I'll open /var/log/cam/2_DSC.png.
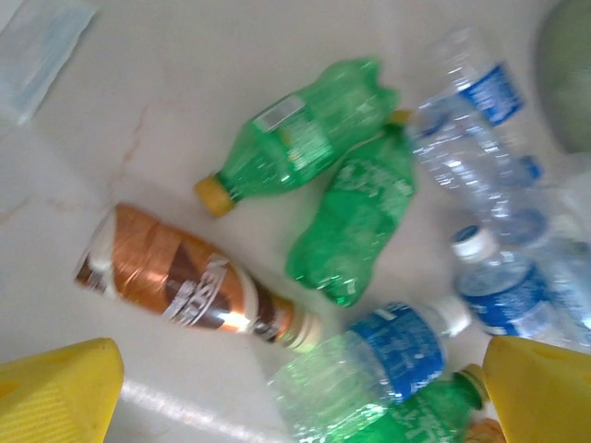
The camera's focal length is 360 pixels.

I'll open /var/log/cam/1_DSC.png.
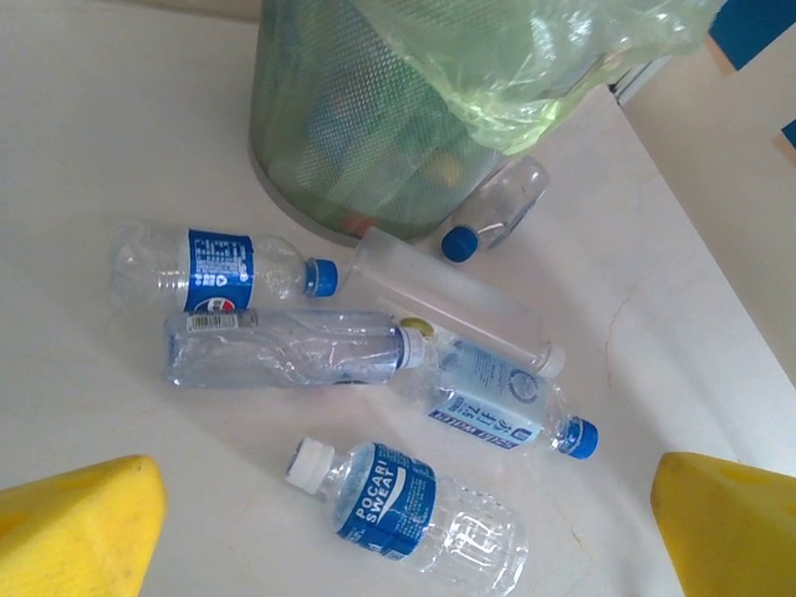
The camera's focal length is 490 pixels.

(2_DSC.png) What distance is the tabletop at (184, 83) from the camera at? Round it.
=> approx. 0.28 m
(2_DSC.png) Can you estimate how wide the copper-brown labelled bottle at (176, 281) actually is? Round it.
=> approx. 0.05 m
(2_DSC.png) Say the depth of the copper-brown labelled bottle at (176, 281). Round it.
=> approx. 0.21 m
